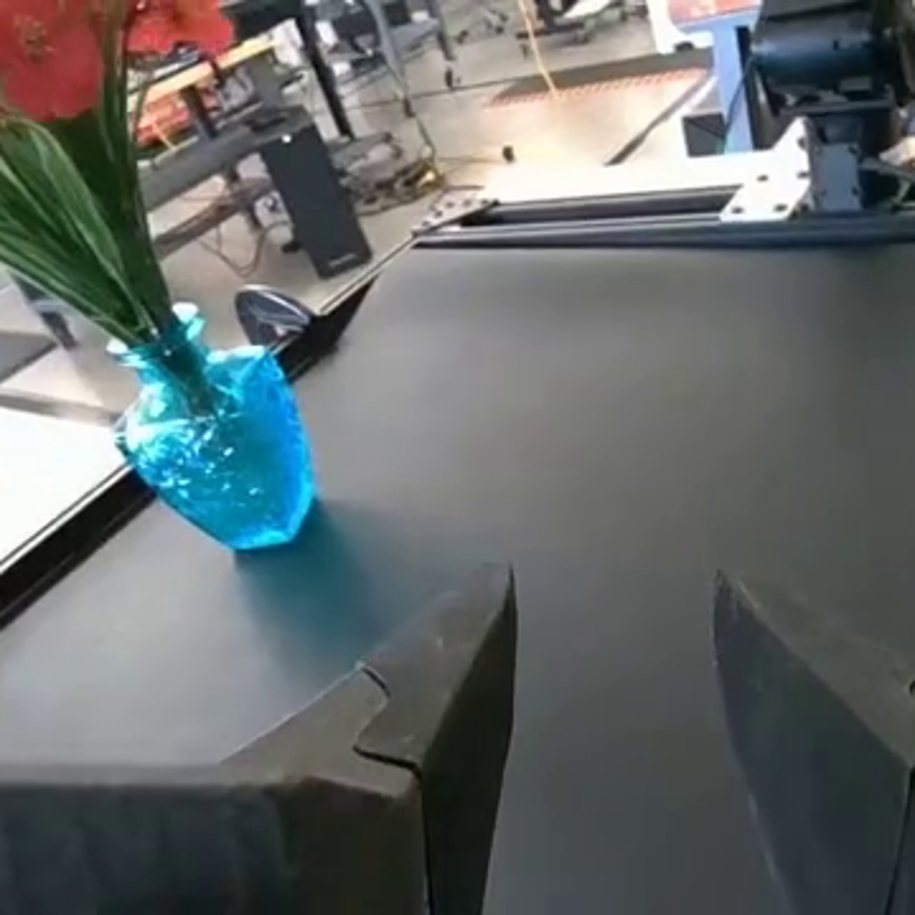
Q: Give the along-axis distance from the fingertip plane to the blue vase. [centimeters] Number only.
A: 27.9
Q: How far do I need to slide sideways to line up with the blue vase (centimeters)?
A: left: 17.5
